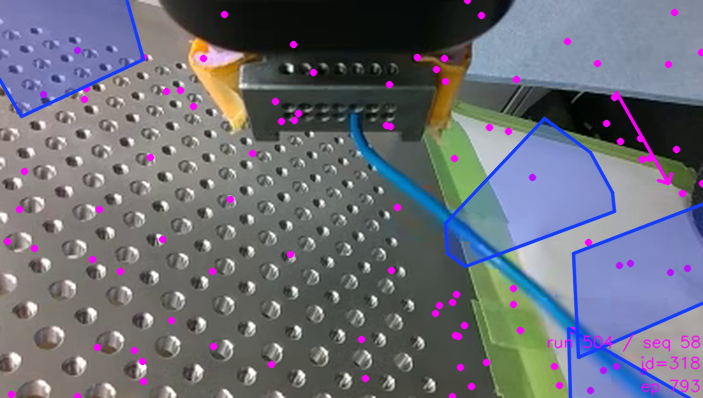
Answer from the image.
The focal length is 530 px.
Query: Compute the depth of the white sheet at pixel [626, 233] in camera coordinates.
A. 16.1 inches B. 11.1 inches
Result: A
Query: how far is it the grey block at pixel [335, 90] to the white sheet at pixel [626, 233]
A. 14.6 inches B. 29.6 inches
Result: A
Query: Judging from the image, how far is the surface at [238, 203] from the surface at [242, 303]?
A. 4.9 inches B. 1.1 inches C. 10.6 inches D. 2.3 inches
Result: D
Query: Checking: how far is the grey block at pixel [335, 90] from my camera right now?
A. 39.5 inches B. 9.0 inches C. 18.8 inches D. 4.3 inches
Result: D
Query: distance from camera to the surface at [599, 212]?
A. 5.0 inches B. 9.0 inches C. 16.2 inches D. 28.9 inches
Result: C
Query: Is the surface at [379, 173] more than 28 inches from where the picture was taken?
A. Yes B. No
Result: B
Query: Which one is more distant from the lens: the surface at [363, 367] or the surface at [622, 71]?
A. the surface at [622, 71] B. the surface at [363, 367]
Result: A
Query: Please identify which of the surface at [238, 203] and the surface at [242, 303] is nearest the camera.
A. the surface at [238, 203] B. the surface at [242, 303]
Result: B
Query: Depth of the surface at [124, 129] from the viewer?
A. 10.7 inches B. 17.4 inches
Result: A
